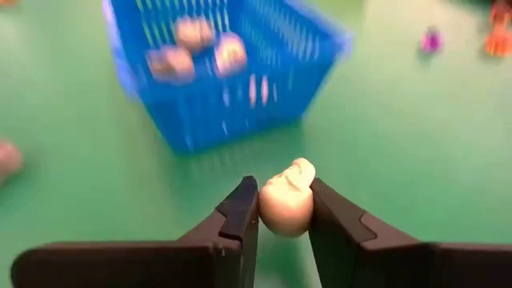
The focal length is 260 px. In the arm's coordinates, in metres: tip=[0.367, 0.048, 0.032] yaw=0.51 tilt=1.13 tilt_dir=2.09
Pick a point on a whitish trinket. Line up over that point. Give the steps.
Whitish trinket: at (289, 199)
Going straight down, the gripper lands at: (282, 188)
Gap right in the image ≈ 0.001 m
Gap up in the image ≈ -0.014 m
Image right, in the arm's axes = (cos(yaw), sin(yaw)) = (cos(0.51), sin(0.51)) = (0.873, 0.488)
Image up, in the arm's axes = (-sin(yaw), cos(yaw)) = (-0.488, 0.873)
Move = gap right × image right + gap up × image up = 0.001 × (0.873, 0.488) + (-0.014) × (-0.488, 0.873) = (0.008, -0.012) m
New position = tip + move = (0.367, 0.048) + (0.008, -0.012) = (0.375, 0.036) m
Distance to move = √(0.008² + (-0.012)²) = 0.014 m
Lined up already (within 0.02 m)? 0.014 < 0.02, so yes
